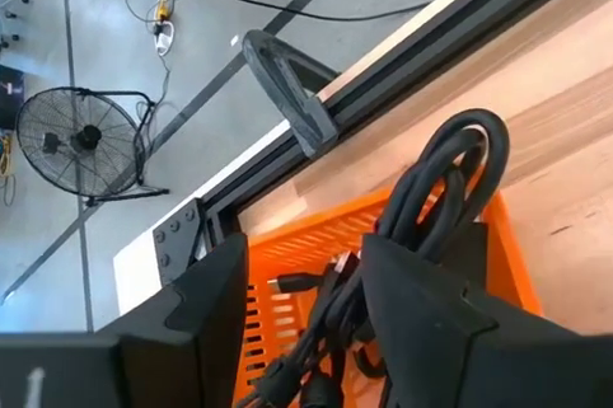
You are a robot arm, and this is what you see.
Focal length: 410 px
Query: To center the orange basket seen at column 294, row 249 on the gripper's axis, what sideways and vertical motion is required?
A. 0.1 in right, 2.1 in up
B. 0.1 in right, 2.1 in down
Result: B. 0.1 in right, 2.1 in down
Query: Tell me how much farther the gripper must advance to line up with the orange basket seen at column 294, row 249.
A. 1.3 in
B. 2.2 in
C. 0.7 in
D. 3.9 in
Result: D. 3.9 in
